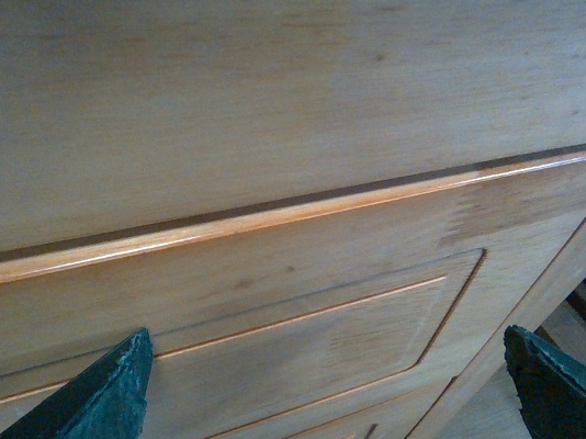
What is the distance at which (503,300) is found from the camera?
17.0 cm

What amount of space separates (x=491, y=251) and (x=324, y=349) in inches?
2.41

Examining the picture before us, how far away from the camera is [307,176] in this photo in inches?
3.42

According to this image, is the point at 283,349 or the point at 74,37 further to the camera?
the point at 283,349

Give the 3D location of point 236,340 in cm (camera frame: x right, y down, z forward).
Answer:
(-1.6, 3.3, 11.9)

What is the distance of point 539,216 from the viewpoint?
0.432ft

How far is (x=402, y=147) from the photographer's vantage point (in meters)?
0.091

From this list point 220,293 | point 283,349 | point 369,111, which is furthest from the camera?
point 283,349

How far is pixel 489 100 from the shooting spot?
0.291 ft

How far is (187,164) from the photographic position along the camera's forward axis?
7.4 centimetres

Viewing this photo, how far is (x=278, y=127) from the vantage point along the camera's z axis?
75mm

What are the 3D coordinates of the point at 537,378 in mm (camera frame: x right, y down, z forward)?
(49, 32, 87)

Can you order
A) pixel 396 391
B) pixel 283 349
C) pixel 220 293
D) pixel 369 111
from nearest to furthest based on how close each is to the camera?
pixel 369 111 < pixel 220 293 < pixel 283 349 < pixel 396 391

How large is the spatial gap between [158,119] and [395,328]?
0.379ft

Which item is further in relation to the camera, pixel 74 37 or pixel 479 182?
pixel 479 182

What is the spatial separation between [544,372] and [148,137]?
0.279 feet

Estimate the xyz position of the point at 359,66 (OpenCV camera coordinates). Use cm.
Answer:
(1.1, -2.5, 7.2)

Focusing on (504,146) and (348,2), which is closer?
(348,2)

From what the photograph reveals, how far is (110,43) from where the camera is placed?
0.056 metres

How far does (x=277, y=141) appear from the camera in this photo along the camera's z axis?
78 mm

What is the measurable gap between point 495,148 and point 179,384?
10.5 cm

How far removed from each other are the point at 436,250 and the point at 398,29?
0.229 feet

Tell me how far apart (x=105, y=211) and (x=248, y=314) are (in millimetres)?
49
